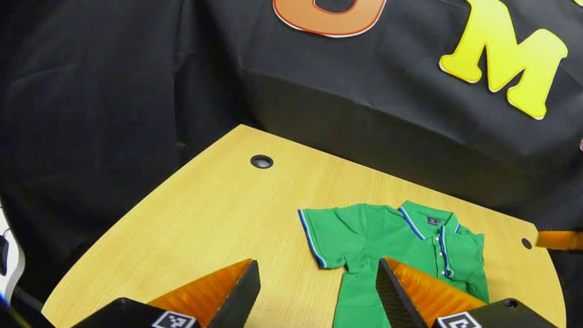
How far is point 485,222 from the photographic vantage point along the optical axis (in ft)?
1.636

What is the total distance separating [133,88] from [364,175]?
64.3 cm

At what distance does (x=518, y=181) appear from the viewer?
46.2 cm

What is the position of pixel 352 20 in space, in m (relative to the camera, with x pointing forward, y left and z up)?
(0.448, -0.123, 0.371)

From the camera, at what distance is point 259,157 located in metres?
0.585

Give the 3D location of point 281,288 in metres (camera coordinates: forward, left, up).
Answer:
(0.302, 0.020, -0.197)

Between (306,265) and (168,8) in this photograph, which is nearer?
(306,265)

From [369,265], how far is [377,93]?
0.418 m

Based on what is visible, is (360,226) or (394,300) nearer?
(394,300)

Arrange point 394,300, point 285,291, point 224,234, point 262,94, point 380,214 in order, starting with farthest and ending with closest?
1. point 262,94
2. point 380,214
3. point 224,234
4. point 285,291
5. point 394,300

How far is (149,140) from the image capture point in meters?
0.605

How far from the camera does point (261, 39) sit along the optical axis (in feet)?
1.720

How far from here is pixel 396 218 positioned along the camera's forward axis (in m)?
0.464

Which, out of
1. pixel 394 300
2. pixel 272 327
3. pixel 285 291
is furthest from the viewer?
pixel 285 291

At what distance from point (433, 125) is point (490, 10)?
1.262 feet

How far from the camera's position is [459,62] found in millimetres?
411

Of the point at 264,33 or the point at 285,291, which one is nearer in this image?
the point at 285,291

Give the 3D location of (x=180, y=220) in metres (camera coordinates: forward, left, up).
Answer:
(0.377, 0.192, -0.107)

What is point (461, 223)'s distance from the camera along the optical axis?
19.15 inches

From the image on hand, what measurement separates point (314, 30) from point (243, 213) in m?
0.473

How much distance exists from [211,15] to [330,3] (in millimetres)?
298

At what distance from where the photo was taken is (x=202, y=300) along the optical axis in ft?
0.306

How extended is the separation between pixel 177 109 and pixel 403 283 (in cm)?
71.9
